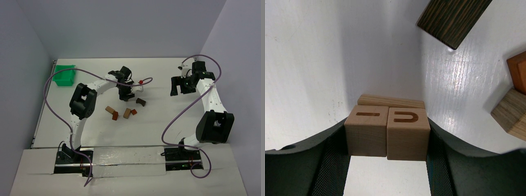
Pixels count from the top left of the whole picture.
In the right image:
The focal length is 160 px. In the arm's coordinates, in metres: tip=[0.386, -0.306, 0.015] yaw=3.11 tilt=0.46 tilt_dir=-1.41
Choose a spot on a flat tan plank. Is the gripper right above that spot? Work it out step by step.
Flat tan plank: pixel (390, 102)
Going straight down, the gripper lands at: (388, 117)
Error right in the picture ≈ 0.002 m
Error up in the picture ≈ 0.016 m
Picture right, in the arm's axes = (cos(yaw), sin(yaw)) = (cos(3.11), sin(3.11)) = (-1.000, 0.032)
Picture up, in the arm's axes = (-sin(yaw), cos(yaw)) = (-0.032, -1.000)
Move = error right × picture right + error up × picture up = 0.002 × (-1.000, 0.032) + 0.016 × (-0.032, -1.000) = (-0.003, -0.016) m
New position = tip + move = (0.386, -0.306) + (-0.003, -0.016) = (0.383, -0.322) m
Length of the move = √((-0.003)² + (-0.016)²) = 0.016 m
Lined up (within 0.02 m)? 0.016 < 0.02, so yes
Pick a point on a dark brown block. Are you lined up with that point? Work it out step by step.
Dark brown block: pixel (452, 18)
Going straight down, the gripper lands at: (388, 117)
Error right in the picture ≈ 0.041 m
Error up in the picture ≈ 0.082 m
Picture right, in the arm's axes = (cos(yaw), sin(yaw)) = (cos(3.11), sin(3.11)) = (-1.000, 0.032)
Picture up, in the arm's axes = (-sin(yaw), cos(yaw)) = (-0.032, -1.000)
Move = error right × picture right + error up × picture up = 0.041 × (-1.000, 0.032) + 0.082 × (-0.032, -1.000) = (-0.044, -0.081) m
New position = tip + move = (0.386, -0.306) + (-0.044, -0.081) = (0.342, -0.387) m
Length of the move = √((-0.044)² + (-0.081)²) = 0.092 m
Lined up (within 0.02 m)? 0.092 ≥ 0.02, so no
